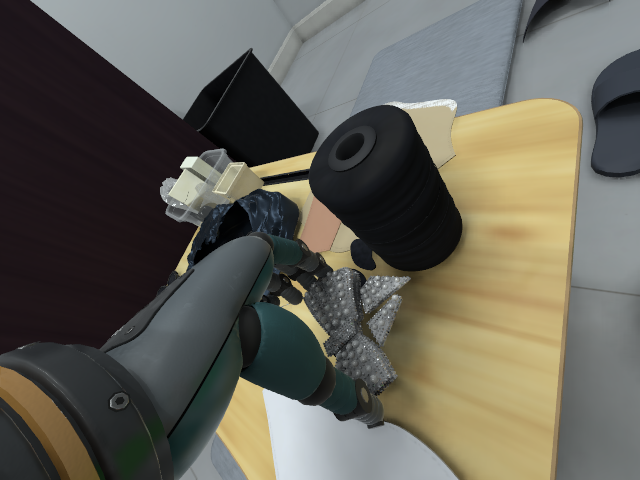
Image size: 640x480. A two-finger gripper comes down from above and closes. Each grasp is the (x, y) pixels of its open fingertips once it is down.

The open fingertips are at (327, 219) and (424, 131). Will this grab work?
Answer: Yes

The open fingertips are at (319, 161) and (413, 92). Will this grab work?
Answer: No

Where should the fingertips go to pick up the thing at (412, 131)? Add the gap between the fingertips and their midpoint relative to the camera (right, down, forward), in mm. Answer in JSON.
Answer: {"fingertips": [[323, 220], [436, 132]], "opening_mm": 90, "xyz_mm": [37, -40, 170]}

